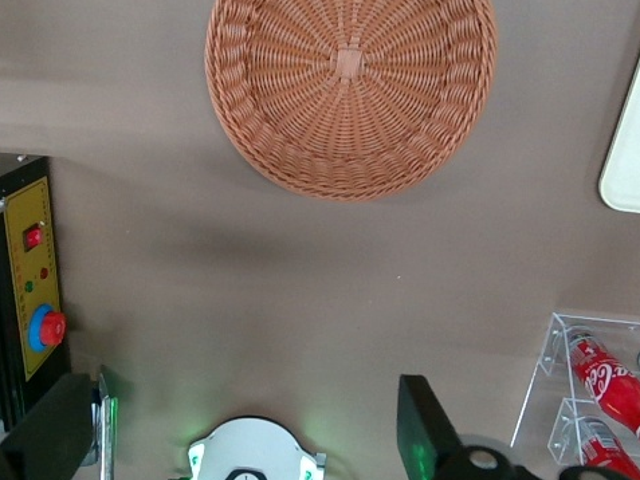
dist the basket @ x=350, y=48 to pixel x=523, y=260? Reply in plain English.
Answer:
It's about 13.2 inches.
Please determine how far apart pixel x=124, y=274 and pixel x=635, y=262 are. Reply in plain English.
Answer:
Around 25.3 inches.
Depth-wise, how much farther is pixel x=124, y=274 than the basket @ x=350, y=48? Reply in plain English.
Answer:
By about 4.5 inches.
Does pixel x=635, y=262 fall at a range of less than 40 inches from the camera? (Y/N)
Answer:
Y
